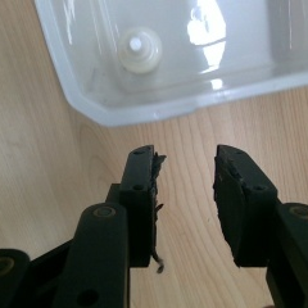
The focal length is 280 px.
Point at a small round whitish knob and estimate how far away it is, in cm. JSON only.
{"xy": [140, 53], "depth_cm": 23.2}
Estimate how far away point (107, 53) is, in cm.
23.0
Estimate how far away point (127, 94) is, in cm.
23.9
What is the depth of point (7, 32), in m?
0.224
